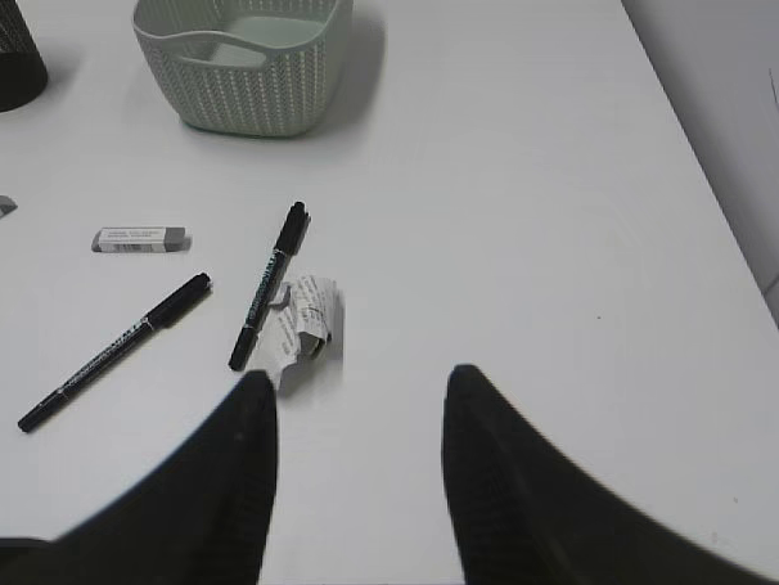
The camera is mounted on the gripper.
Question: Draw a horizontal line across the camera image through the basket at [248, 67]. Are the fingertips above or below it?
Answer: Below.

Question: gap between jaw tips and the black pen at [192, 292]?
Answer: Approx. 31.0 cm.

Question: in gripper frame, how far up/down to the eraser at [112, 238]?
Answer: 7.8 cm down.

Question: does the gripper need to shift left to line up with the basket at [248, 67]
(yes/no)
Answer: Yes.

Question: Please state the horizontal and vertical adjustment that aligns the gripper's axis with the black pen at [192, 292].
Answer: 10.6 cm left, 10.0 cm down.

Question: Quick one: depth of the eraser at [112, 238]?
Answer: Approx. 43.5 cm.

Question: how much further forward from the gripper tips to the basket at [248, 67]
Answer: Approx. 37.2 cm.

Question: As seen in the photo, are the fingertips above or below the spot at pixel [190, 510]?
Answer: Above.

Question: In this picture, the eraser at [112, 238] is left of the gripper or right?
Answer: Left.

